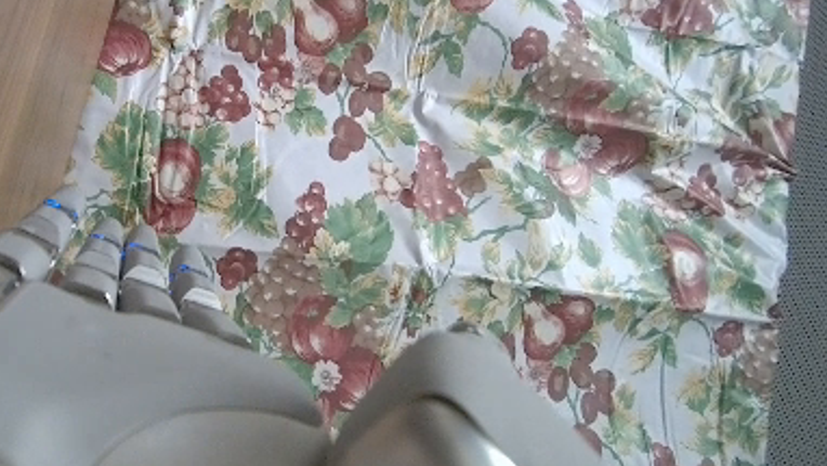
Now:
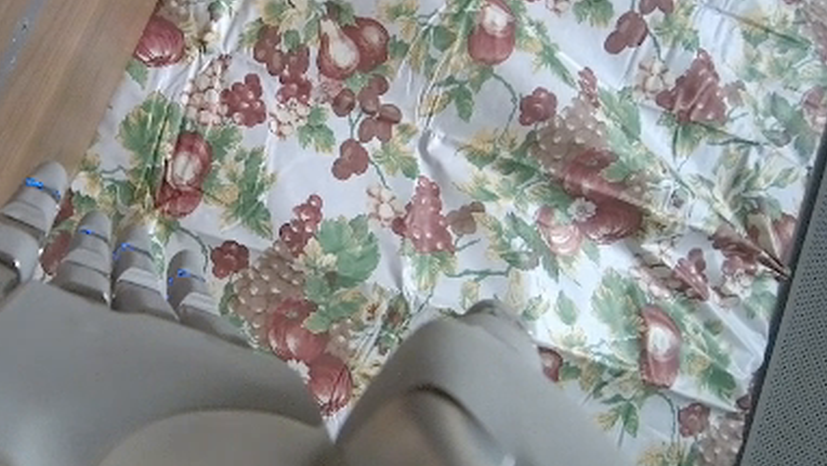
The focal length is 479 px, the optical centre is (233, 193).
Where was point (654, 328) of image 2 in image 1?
[678, 253]
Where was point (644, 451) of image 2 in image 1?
[687, 380]
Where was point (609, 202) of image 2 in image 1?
[614, 133]
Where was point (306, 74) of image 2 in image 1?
[285, 56]
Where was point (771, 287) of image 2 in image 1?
[782, 188]
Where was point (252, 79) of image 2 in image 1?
[229, 70]
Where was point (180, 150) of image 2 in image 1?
[165, 160]
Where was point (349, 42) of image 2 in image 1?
[325, 13]
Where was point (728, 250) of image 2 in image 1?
[736, 160]
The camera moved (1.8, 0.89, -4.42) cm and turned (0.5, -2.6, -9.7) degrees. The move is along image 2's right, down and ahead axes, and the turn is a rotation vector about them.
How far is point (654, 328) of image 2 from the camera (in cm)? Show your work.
In image 1: (678, 253)
Lens distortion: small, but non-square pixels can throw off triangulation
Depth by eye ≈ 59.6 cm
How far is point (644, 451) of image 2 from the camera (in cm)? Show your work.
In image 1: (687, 380)
Lens distortion: small, but non-square pixels can throw off triangulation
Depth by eye ≈ 59.5 cm
